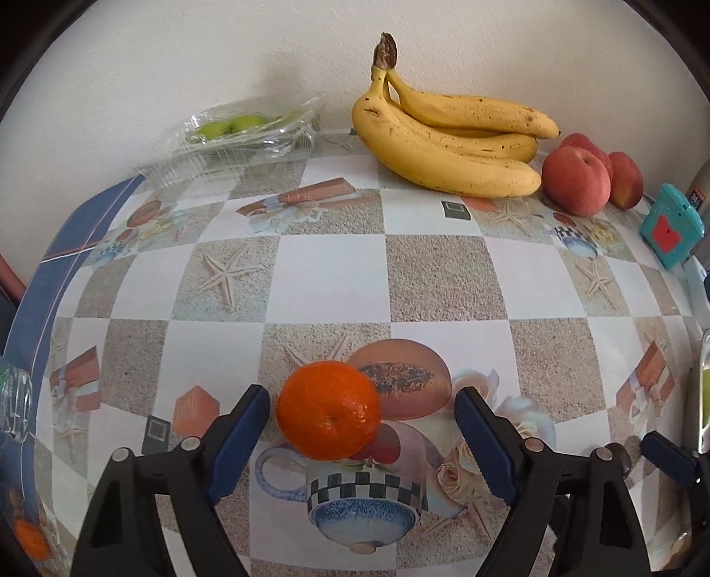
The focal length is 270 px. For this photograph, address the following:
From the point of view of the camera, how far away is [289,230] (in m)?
0.17

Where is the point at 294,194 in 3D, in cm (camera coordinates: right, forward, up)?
(-5.1, 19.6, 9.3)

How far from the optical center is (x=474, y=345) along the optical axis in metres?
0.13

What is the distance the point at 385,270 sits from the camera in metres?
0.15

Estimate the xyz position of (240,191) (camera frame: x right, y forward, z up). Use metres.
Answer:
(-0.105, 0.206, 0.107)

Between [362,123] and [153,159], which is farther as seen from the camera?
[153,159]

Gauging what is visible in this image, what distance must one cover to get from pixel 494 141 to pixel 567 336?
7.01 inches

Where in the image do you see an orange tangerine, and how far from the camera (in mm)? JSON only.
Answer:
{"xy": [329, 409], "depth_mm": 87}

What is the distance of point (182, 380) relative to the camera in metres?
0.12

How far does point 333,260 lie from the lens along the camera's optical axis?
0.16 m

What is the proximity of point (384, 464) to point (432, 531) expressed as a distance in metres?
0.04

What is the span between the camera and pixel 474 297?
0.464 feet

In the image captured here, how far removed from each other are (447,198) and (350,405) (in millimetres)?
169

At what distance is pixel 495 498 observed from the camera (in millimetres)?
92

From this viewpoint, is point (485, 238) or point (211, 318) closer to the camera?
point (211, 318)

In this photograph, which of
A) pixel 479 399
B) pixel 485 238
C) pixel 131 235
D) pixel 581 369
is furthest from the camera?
pixel 131 235

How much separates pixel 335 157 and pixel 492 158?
0.468ft

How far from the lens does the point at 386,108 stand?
17.1 cm
